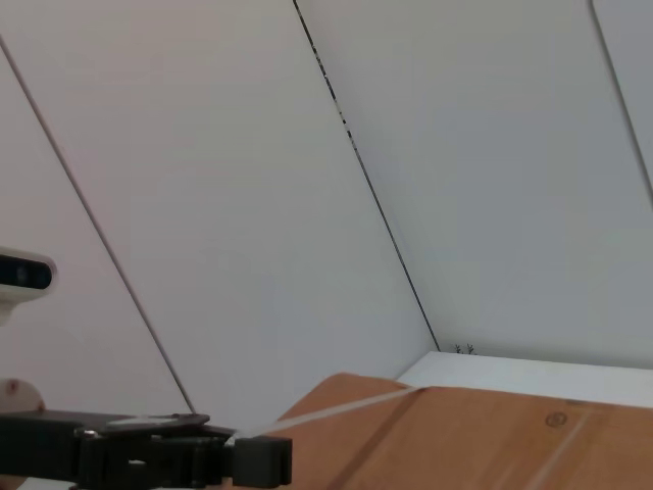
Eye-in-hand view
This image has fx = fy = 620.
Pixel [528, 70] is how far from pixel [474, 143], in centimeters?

11.9 centimeters

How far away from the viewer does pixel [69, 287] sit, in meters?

0.687 meters

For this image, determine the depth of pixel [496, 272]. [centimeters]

85.2 centimeters

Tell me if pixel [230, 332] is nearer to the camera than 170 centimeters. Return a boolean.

True

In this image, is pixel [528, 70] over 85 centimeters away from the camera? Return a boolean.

False

